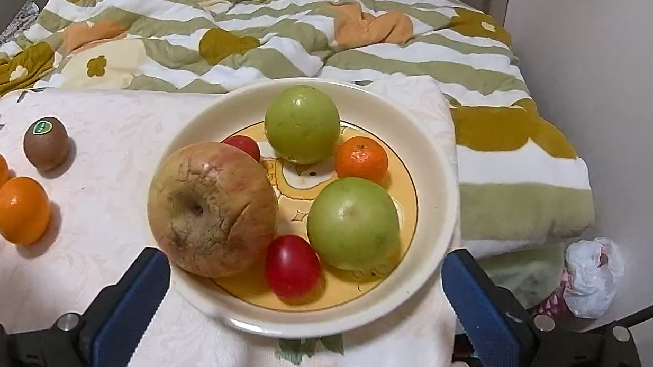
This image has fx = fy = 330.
Does a 14 millimetres opening suffice to grasp the small red plum-shaped tomato at (291, 265) across its width? Return JSON. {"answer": false}
Depth of the small red plum-shaped tomato at (291, 265) from the viewer in mm? A rough figure will do. Return JSON. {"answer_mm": 160}
between the green apple at (352, 213) and the small mandarin at (361, 159) which is further from camera
Return JSON. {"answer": "small mandarin"}
